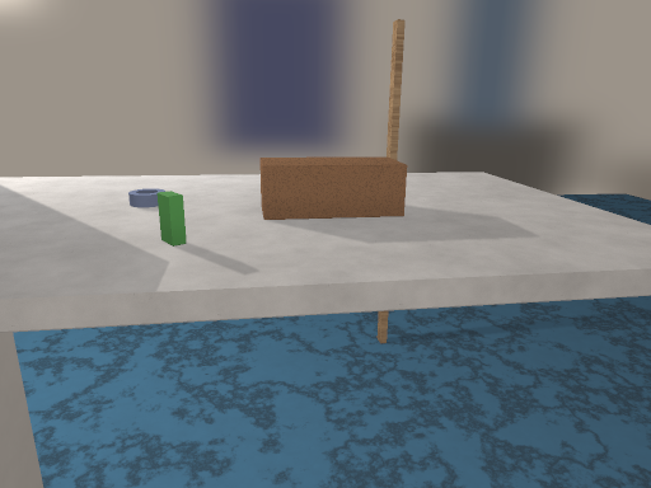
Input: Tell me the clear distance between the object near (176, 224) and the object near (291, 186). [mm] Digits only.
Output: 130
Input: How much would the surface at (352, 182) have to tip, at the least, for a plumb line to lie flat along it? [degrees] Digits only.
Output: 0
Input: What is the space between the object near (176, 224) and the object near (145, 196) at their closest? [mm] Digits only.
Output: 181
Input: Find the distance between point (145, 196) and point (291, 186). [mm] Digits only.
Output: 231
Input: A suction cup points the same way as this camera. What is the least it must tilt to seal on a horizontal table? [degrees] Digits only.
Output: 73
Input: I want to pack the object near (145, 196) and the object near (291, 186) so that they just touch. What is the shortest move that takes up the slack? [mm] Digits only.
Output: 148
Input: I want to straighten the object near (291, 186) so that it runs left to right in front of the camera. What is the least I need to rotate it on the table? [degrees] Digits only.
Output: 9
